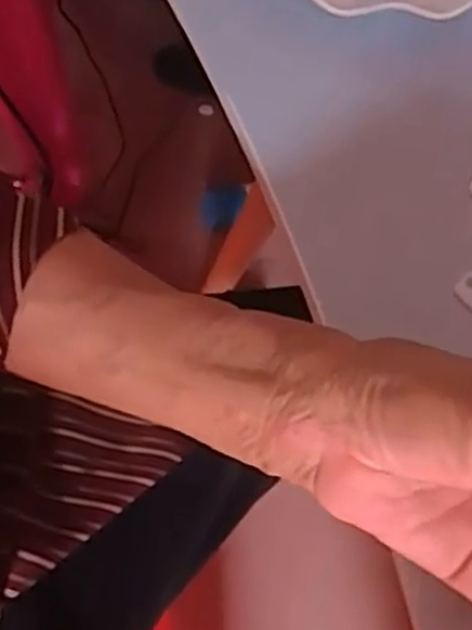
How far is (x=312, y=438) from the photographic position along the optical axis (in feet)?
0.828

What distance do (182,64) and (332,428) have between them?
107.3 cm

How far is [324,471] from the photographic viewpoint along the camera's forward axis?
256mm

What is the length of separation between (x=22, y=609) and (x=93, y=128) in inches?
33.57

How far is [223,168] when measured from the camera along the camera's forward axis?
1.293 metres

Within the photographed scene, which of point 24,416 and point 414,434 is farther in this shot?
point 24,416

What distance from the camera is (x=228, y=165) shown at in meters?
1.283

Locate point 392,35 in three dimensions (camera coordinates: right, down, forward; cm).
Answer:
(6.8, -12.2, 34.6)

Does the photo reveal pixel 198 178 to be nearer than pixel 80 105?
No

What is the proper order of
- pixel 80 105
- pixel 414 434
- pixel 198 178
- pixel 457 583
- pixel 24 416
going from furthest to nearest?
pixel 198 178 > pixel 80 105 > pixel 24 416 > pixel 457 583 > pixel 414 434

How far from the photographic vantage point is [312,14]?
352mm

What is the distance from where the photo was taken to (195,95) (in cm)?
125.7

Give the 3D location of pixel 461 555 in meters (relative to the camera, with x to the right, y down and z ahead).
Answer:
(0.070, 0.074, 0.252)

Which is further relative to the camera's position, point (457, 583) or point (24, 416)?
point (24, 416)

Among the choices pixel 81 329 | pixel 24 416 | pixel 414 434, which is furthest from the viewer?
pixel 24 416

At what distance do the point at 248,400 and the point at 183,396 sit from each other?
0.085ft

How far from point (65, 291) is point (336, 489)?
120mm

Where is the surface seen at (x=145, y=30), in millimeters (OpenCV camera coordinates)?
(-137, -432, 1218)

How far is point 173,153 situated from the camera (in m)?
1.325

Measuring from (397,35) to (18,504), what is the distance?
29.8cm

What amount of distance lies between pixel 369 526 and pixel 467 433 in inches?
2.11

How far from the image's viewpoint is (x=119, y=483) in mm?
467

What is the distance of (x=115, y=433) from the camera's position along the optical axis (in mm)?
479
